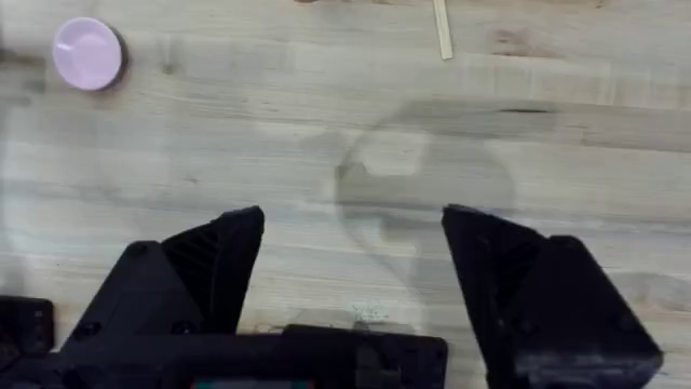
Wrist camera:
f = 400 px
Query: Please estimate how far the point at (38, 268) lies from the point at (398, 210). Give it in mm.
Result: roughly 459 millimetres
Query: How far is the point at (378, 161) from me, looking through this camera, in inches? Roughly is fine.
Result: Looks like 18 inches.
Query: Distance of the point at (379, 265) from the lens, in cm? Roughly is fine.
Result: About 48 centimetres from the camera.
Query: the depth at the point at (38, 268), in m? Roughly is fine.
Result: Looks like 0.50 metres.
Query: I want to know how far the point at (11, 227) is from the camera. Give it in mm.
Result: Roughly 491 millimetres from the viewpoint.
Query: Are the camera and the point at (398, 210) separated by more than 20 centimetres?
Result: Yep
